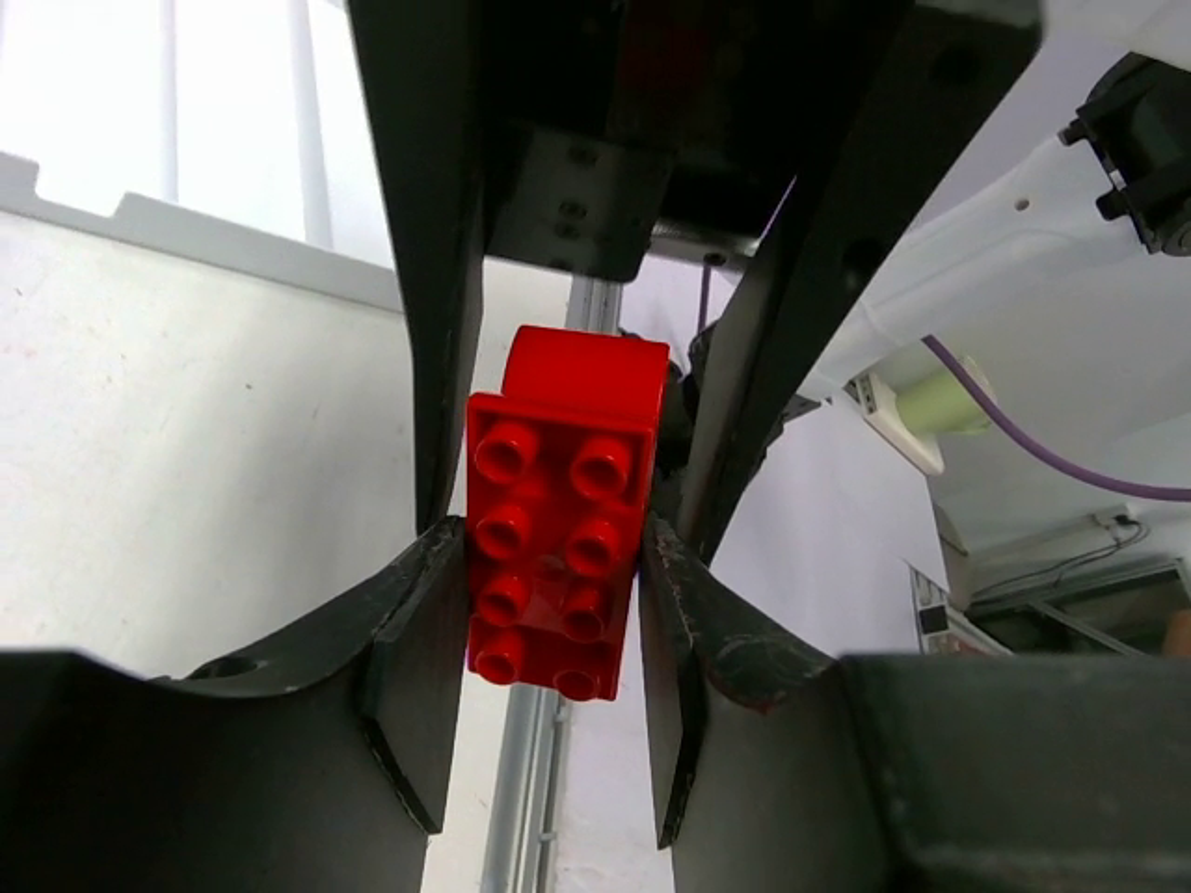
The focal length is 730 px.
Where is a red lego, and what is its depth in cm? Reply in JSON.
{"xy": [561, 445], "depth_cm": 12.8}
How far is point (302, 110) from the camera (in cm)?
46.9
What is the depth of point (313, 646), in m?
0.082
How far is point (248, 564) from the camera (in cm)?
34.0
